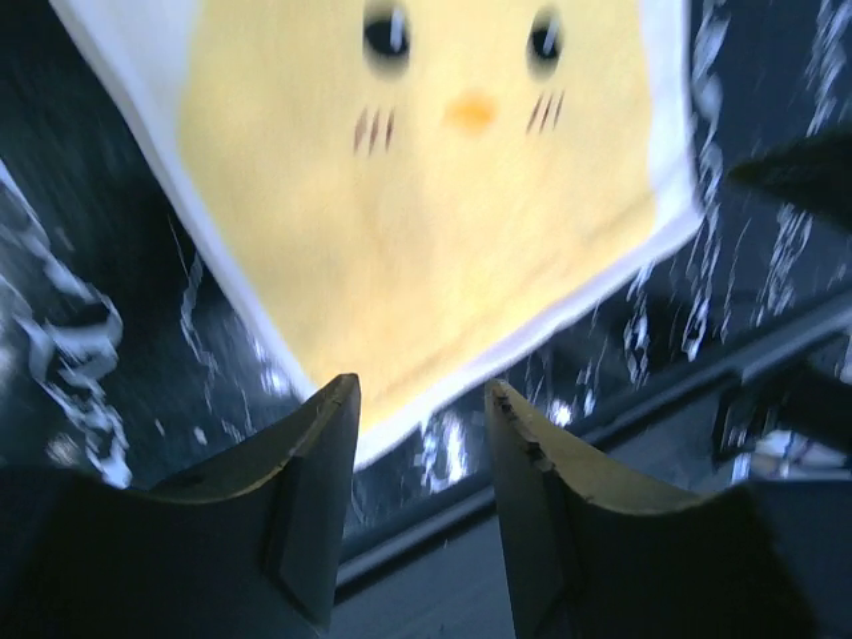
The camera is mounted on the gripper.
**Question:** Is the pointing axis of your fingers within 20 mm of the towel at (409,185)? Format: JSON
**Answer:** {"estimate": true}

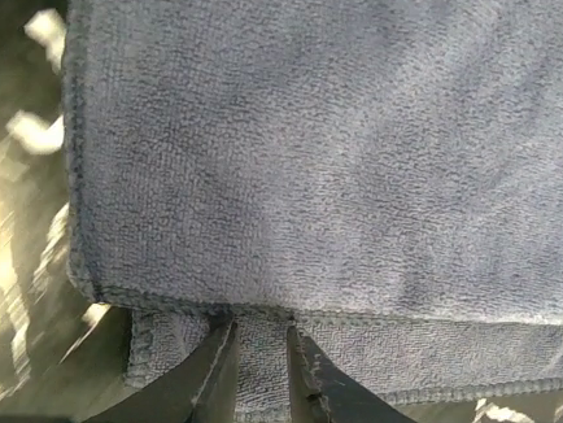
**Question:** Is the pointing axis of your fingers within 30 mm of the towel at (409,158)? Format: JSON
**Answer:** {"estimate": false}

